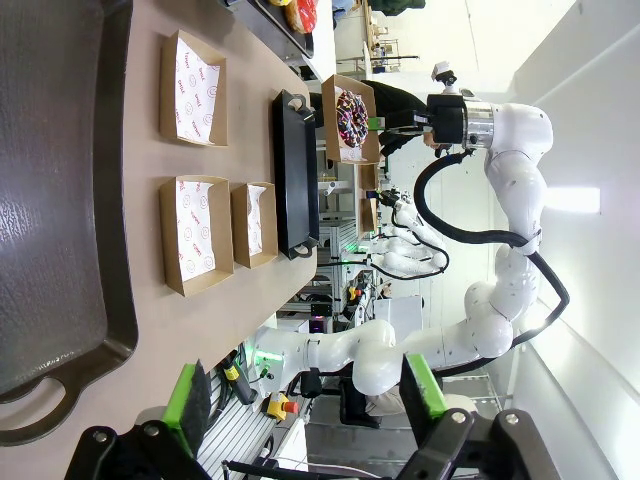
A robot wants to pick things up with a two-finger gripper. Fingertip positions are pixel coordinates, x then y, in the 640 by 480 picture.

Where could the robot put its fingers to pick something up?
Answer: [[202, 262], [205, 294]]

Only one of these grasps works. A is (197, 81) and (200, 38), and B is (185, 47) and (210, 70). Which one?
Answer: A

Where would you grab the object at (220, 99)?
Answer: [[183, 25], [188, 77]]

